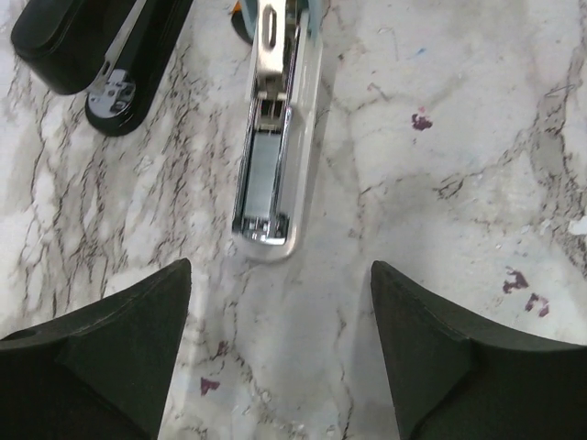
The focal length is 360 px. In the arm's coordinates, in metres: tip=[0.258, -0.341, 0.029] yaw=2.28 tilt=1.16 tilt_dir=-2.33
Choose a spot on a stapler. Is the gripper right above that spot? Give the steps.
Stapler: at (282, 27)
Spot straight below the gripper: (288, 274)
Offset right in the picture: about 0.011 m
Offset up in the picture: about 0.083 m
Picture right, in the arm's axes = (cos(yaw), sin(yaw)) = (cos(2.28), sin(2.28)) = (-0.651, 0.759)
Picture up, in the arm's axes = (-sin(yaw), cos(yaw)) = (-0.759, -0.651)
Move = offset right * picture right + offset up * picture up = 0.011 * (-0.651, 0.759) + 0.083 * (-0.759, -0.651) = (-0.070, -0.046) m
Goal = tip + move = (0.258, -0.341) + (-0.070, -0.046) = (0.188, -0.387) m
Length of the move = sqrt((-0.070)^2 + (-0.046)^2) = 0.084 m
Lined up (within 0.02 m)? 0.084 >= 0.02, so no
